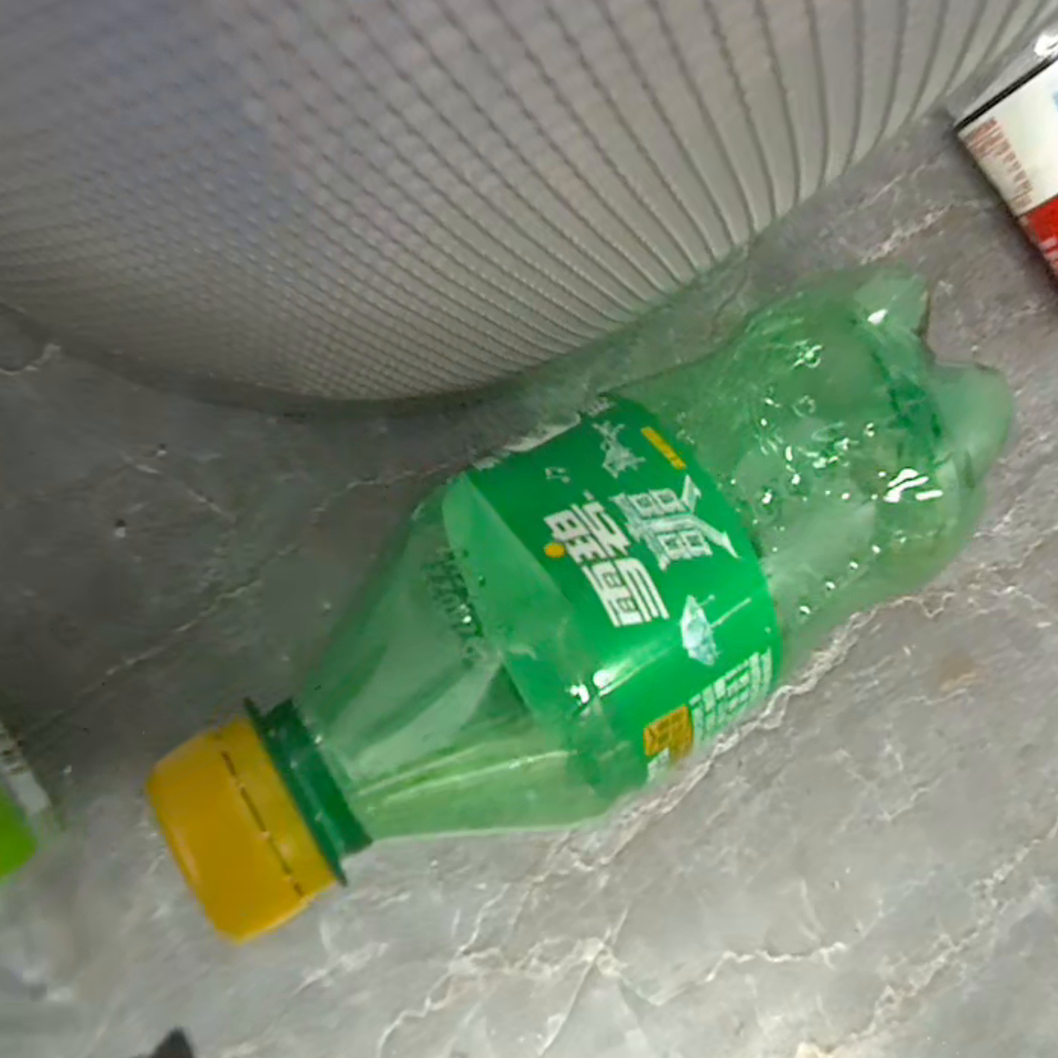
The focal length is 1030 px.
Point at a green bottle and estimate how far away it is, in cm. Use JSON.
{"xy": [610, 586], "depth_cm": 15.6}
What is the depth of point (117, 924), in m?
0.178
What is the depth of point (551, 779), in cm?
16.1
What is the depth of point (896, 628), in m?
0.247
